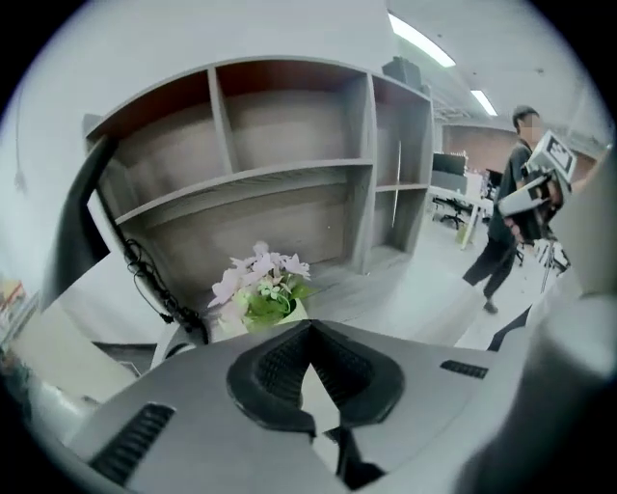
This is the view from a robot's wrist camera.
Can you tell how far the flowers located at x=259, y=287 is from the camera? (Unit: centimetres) 23.3 cm
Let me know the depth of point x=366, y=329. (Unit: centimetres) 30.7 cm
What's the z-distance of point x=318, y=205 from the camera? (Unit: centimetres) 44.4 cm
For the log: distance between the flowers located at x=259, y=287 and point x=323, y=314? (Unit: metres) 0.202 m
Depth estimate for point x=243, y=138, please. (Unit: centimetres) 29.1 cm
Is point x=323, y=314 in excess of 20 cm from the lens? yep
